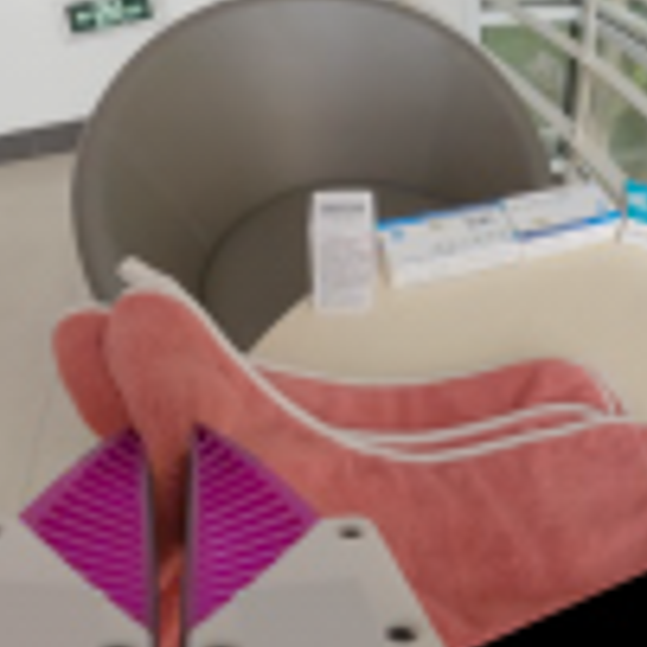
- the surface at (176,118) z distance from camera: 87 cm
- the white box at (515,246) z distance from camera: 42 cm
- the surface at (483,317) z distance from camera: 39 cm
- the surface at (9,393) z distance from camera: 127 cm
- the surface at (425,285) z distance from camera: 42 cm
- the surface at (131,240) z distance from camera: 80 cm
